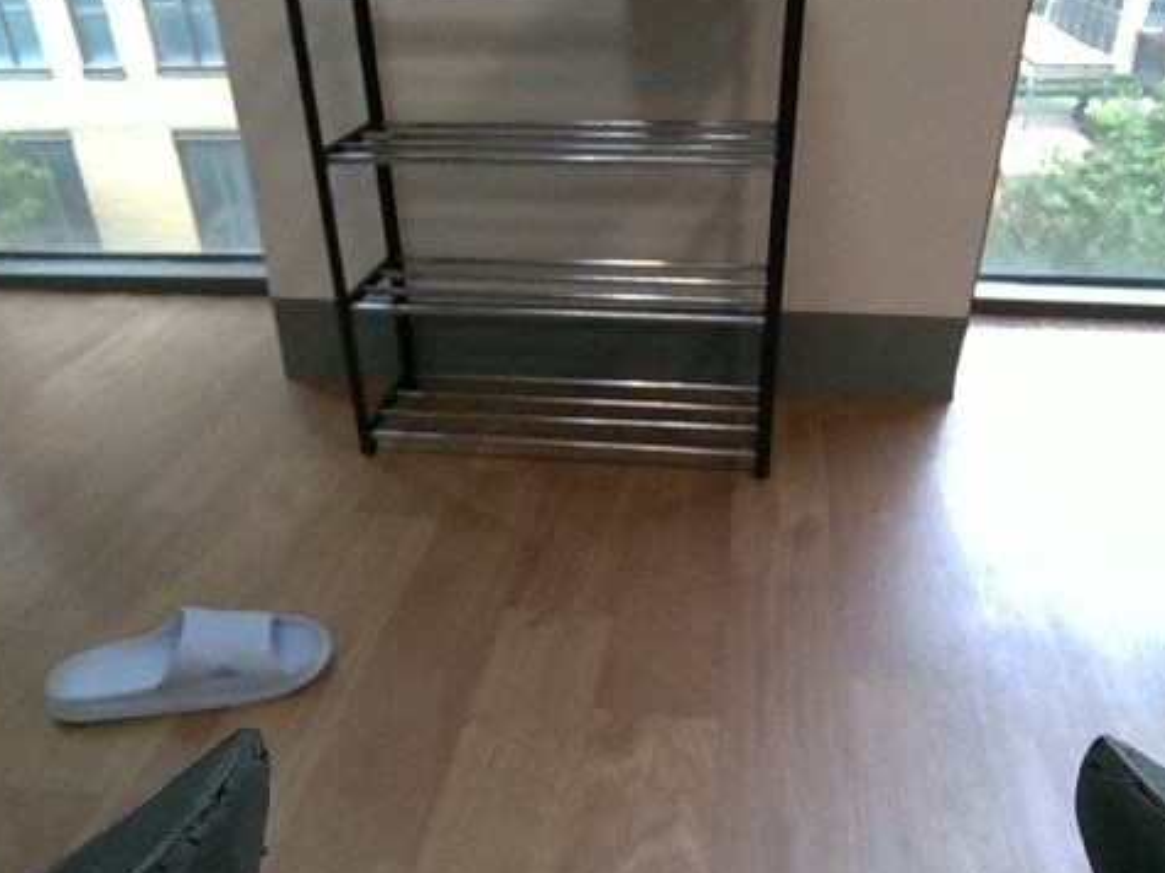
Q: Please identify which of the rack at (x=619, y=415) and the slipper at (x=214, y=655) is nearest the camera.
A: the slipper
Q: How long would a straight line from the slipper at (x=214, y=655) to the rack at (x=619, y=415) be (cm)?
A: 64.5cm
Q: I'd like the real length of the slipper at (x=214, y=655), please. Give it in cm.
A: 25.0cm
